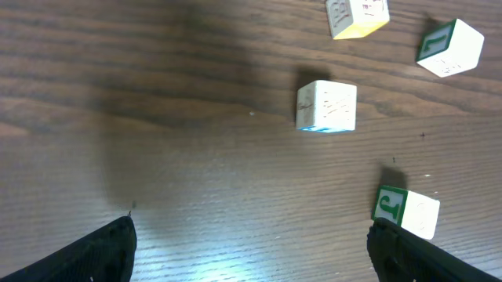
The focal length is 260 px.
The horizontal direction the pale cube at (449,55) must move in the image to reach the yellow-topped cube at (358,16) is left.
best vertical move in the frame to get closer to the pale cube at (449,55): up
